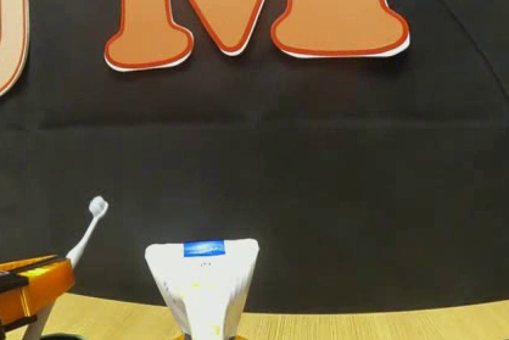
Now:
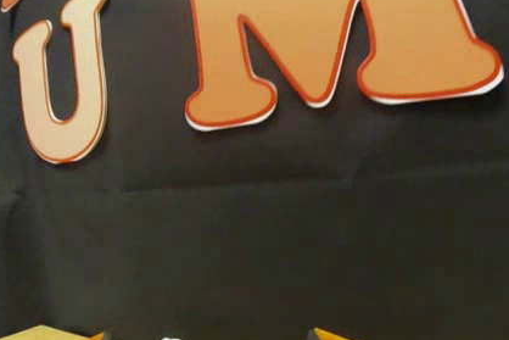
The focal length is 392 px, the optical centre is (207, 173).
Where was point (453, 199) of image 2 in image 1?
[351, 147]
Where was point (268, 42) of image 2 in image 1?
out of view
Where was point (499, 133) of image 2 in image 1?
[401, 95]
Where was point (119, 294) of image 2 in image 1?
[34, 228]
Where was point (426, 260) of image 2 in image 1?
[324, 201]
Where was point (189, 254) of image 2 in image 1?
[101, 190]
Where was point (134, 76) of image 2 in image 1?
[57, 18]
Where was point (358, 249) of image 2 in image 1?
[260, 188]
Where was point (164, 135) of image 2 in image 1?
[82, 74]
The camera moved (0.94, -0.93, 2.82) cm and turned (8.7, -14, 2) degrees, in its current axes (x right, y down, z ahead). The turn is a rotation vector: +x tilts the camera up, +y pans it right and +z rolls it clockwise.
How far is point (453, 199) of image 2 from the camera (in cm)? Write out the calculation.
Match in image 1: (351, 147)
Lens distortion: too large to triangulate
Estimated depth ~ 31.8 cm
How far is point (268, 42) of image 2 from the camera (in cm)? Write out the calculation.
Match in image 1: out of view, so can't triangulate
Estimated depth ~ 39.2 cm
